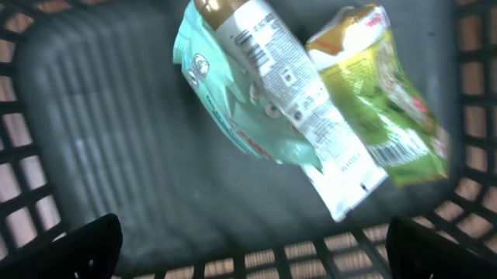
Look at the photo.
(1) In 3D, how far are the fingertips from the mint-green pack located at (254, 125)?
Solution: 8.3 centimeters
